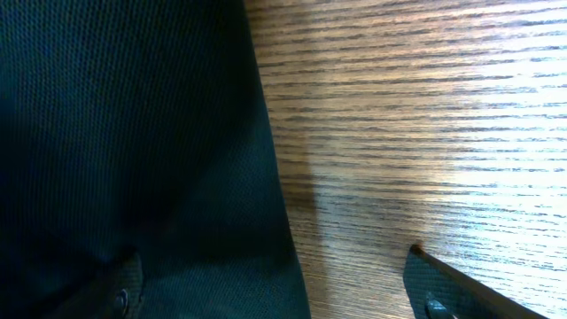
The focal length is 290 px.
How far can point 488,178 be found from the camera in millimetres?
80

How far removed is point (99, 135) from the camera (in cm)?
7.8

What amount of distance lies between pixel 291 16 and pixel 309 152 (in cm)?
4.0

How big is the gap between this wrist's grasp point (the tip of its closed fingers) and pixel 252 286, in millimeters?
13

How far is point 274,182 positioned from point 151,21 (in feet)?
0.179

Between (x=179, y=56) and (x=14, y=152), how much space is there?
0.186ft

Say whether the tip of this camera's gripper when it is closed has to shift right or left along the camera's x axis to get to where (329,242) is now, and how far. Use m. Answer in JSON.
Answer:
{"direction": "right", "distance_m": 0.017}

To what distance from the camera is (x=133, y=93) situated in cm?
7.4

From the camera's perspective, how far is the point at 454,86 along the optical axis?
7.3cm

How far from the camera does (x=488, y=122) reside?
74mm

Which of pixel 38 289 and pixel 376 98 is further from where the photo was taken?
pixel 38 289

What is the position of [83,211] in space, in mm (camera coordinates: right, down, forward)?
(-61, 16, 88)

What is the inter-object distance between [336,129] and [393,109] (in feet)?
0.056

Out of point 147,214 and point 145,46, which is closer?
point 145,46

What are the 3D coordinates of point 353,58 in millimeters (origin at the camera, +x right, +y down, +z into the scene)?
(19, -27, 77)

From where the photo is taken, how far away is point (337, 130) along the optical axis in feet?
0.283

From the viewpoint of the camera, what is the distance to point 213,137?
0.081 m

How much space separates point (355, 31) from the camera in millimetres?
75

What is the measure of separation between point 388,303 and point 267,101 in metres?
0.086

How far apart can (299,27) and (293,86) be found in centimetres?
1.6

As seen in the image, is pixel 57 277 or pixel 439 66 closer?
pixel 439 66

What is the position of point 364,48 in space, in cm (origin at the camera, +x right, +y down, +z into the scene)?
(2.2, -2.9, 7.6)

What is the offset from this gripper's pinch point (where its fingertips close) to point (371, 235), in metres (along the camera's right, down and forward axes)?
(0.031, -0.009, 0.002)

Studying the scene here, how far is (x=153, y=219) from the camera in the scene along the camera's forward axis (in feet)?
0.299
